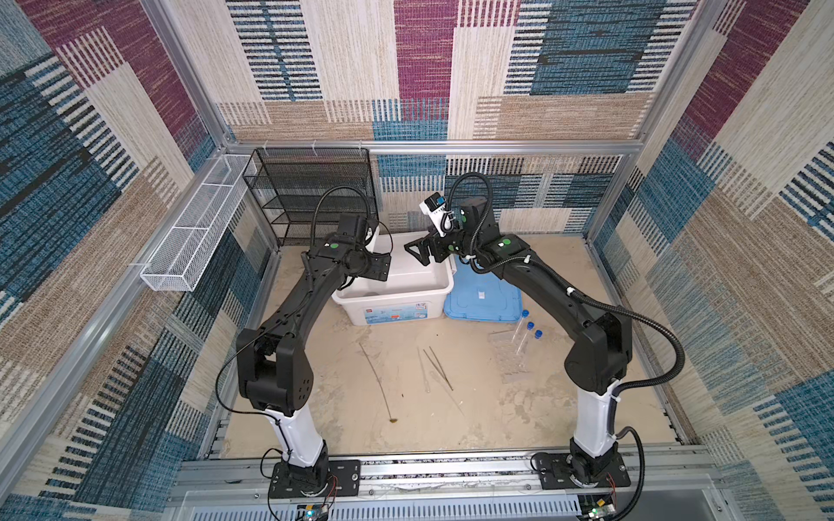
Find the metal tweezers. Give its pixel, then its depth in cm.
(443, 374), 90.1 cm
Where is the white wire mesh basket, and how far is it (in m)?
(180, 264), 0.711 m
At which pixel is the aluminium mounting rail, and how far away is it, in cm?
(494, 477), 75.5 cm
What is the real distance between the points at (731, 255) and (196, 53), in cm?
130.2
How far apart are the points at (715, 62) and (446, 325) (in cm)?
90.5
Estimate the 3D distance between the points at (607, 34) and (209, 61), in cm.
95.7
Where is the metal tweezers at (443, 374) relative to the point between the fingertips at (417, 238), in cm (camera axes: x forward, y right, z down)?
6.8, 7.0, 36.6
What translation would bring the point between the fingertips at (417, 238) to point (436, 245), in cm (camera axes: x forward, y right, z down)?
-9.7, 4.5, 2.5
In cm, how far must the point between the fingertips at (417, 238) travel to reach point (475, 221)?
20.7
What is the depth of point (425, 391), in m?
0.873
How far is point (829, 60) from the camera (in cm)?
53.3
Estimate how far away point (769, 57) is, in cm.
62.7
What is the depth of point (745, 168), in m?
0.675
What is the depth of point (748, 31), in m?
0.669
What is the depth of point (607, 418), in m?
0.586
